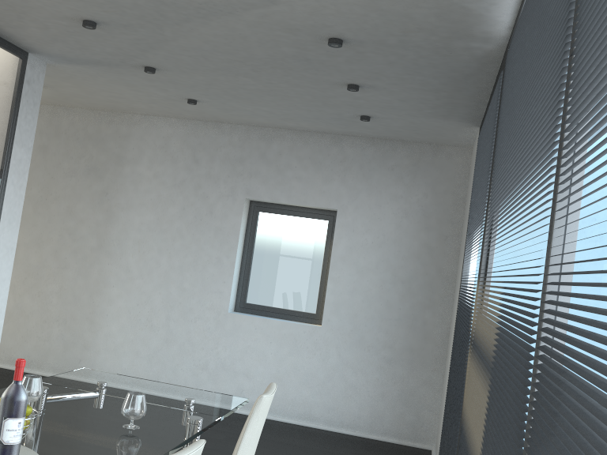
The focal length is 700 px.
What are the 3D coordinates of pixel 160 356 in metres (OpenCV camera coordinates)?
(-1.38, 1.24, 6.73)

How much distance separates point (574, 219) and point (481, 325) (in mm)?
1743

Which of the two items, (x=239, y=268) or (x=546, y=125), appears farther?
(x=239, y=268)

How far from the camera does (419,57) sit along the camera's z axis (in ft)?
12.9

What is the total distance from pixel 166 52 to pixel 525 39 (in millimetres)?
2656

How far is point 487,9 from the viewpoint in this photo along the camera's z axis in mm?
3124

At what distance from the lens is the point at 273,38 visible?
3943mm

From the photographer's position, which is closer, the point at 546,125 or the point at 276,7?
the point at 546,125

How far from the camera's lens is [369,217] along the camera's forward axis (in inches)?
255

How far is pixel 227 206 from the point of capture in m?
6.72

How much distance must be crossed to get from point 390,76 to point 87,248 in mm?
3895

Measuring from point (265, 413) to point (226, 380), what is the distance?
4.02 metres

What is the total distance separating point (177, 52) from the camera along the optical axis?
450 centimetres

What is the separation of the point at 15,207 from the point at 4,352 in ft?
8.24

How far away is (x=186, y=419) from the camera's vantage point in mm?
3008

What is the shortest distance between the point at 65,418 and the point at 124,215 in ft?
14.2

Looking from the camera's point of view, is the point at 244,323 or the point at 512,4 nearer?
the point at 512,4

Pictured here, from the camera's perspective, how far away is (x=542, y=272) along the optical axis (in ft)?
5.61

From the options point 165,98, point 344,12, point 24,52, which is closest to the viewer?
point 344,12

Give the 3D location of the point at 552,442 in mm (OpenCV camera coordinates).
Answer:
(406, 352, 1164)

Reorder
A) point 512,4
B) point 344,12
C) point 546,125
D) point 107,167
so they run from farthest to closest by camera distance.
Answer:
1. point 107,167
2. point 344,12
3. point 512,4
4. point 546,125

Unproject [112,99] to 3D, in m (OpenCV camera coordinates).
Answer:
(-1.75, -1.17, 6.34)

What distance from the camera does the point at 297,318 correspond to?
6.72 meters
